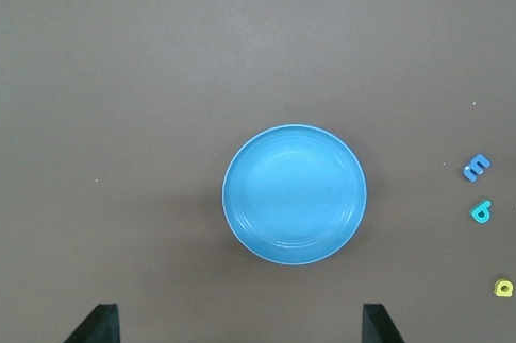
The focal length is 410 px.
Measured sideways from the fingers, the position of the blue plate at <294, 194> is 4.6 centimetres to the right.
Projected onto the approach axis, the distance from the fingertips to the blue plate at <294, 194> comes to 41.7 centimetres.
